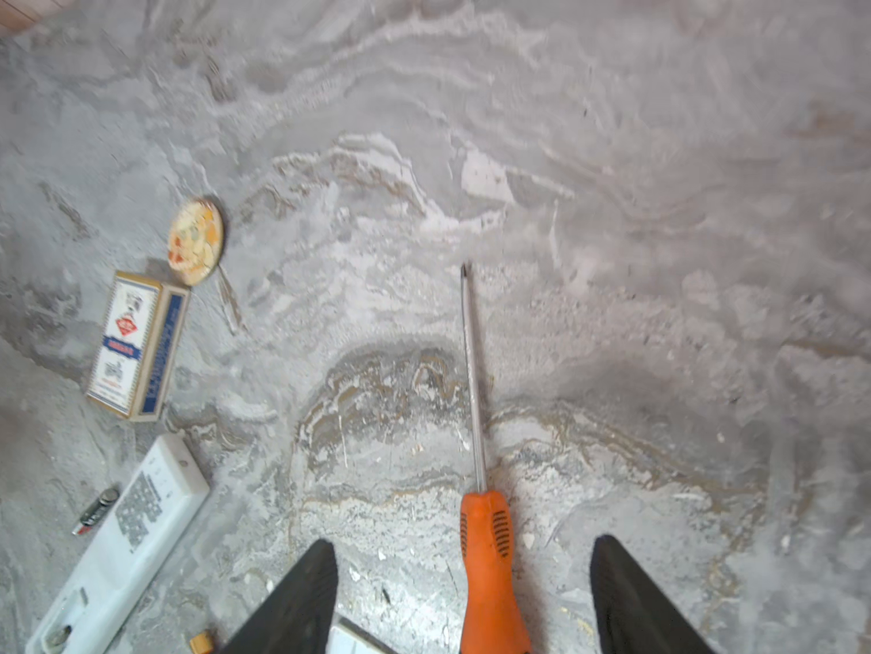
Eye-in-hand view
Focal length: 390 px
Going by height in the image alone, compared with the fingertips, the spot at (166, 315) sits higher.
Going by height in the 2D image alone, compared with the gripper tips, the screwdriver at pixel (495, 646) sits lower.
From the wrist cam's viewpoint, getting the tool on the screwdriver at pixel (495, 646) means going down.
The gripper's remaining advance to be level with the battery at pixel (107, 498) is 13.9 cm.
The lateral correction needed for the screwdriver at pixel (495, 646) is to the right.
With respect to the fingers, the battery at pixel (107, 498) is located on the left.
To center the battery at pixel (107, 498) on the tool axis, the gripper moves 25.0 cm left and 13.1 cm down.
